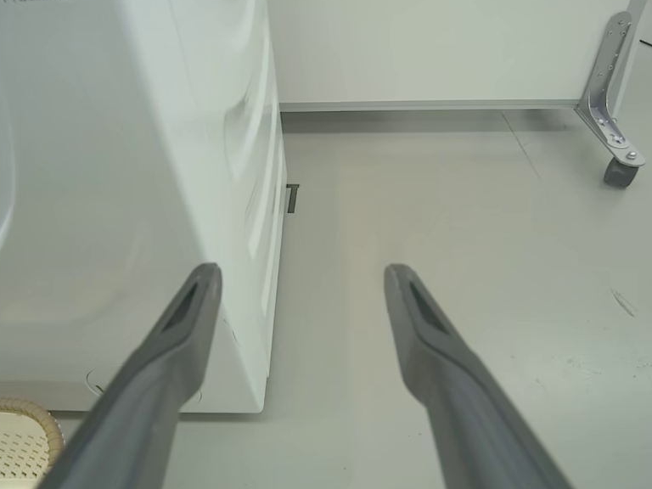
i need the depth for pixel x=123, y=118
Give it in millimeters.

179 mm

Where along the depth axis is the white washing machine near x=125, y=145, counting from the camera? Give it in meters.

0.189 m

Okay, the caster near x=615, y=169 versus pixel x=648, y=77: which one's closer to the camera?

The caster near x=615, y=169

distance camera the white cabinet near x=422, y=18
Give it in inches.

26.8 in

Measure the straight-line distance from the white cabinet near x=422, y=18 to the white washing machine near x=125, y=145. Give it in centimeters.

63.9 cm

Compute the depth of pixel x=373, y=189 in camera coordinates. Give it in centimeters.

72.5 cm

